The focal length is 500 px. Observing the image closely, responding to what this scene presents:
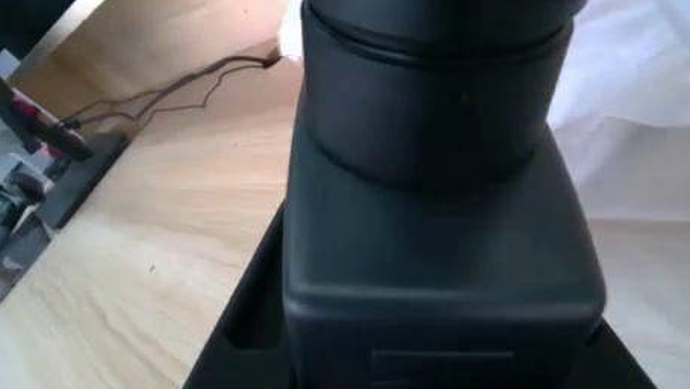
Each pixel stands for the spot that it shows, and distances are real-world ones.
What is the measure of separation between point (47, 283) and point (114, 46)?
1.416 ft

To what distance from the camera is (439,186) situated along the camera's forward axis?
0.066 metres

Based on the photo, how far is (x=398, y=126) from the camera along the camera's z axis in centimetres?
6.1

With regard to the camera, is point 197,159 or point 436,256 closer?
point 436,256

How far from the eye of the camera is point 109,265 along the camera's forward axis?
521 millimetres

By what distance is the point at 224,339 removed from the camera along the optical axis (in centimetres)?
7.9

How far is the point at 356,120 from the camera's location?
6.3cm

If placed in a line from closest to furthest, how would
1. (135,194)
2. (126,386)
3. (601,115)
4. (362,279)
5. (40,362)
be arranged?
1. (362,279)
2. (601,115)
3. (126,386)
4. (40,362)
5. (135,194)

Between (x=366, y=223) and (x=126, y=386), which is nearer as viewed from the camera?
(x=366, y=223)

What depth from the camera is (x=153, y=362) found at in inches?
13.83

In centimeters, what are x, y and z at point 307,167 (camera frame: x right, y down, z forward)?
(-0.5, -0.4, 7.0)

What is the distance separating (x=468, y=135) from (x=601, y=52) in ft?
0.504

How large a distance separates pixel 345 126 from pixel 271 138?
0.405m

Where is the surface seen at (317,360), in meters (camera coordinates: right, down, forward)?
(-0.004, 0.022, 0.063)

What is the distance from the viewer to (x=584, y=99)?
0.648 ft

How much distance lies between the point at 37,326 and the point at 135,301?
0.203 metres

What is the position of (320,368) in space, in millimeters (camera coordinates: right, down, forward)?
(-3, 23, 64)

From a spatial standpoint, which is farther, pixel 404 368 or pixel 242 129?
pixel 242 129

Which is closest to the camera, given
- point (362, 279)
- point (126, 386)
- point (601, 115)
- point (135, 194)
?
point (362, 279)

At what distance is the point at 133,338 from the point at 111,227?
24.2cm

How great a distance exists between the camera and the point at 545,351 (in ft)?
0.196

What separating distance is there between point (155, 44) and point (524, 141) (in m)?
0.815

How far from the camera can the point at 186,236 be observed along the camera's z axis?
0.444m
